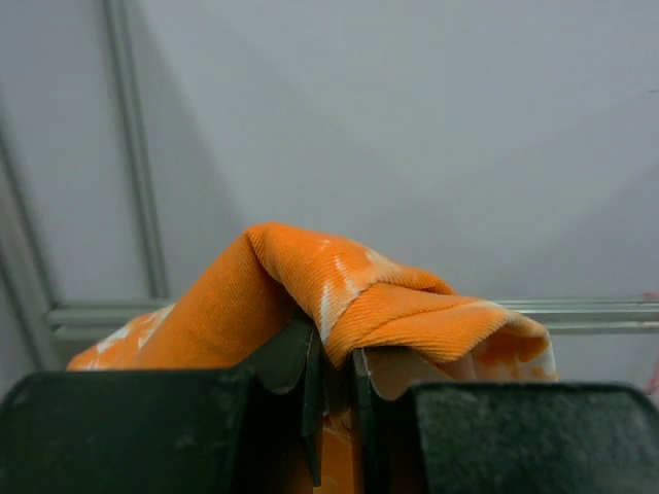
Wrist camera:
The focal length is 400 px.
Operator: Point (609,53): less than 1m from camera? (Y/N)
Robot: Y
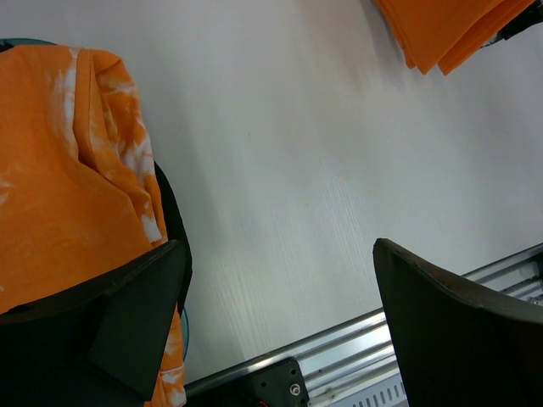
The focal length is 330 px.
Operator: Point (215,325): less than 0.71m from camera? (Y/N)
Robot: Y
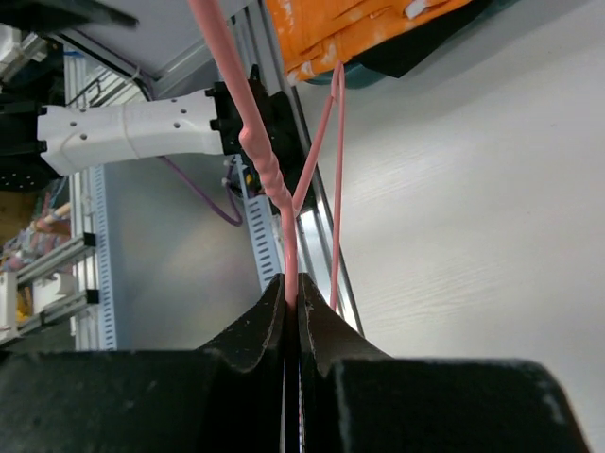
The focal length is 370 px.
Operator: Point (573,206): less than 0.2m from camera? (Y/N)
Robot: N
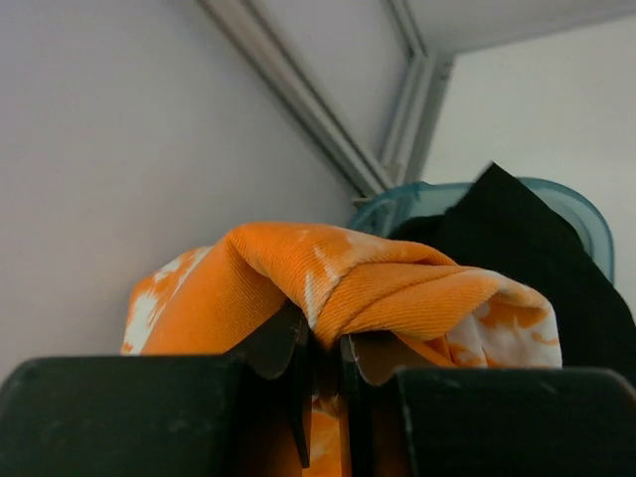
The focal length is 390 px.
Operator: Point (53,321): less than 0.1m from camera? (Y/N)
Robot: N
